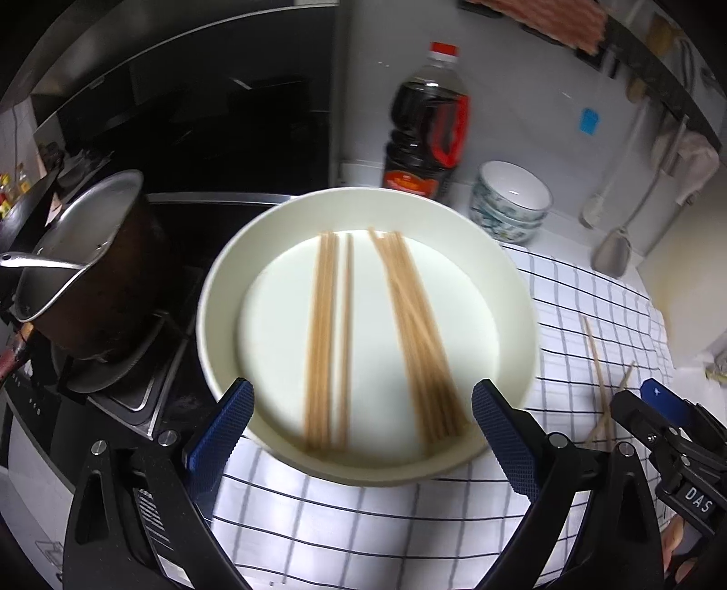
- Can you tell how far point (366,152) is from the camera, in mm?
- around 408 mm
- What's the spatial distance between point (549,248) and the cream-white dish seen at (217,289), in mm?
- around 499 mm
- Of point (341,211) and point (129,267), is the latter farther from the camera? Write 1 for yes and 0 for no.
- 0
- Please report the distance between the lens and the cream-white dish seen at (217,289). [mm]
- around 218 mm
